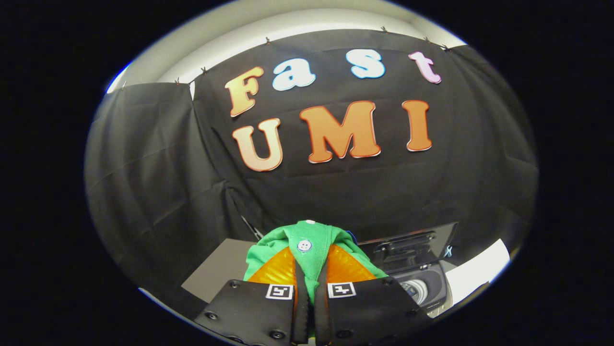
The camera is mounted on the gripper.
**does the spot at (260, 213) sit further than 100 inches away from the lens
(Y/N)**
N

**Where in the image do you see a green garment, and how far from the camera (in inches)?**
(307, 240), 5 inches

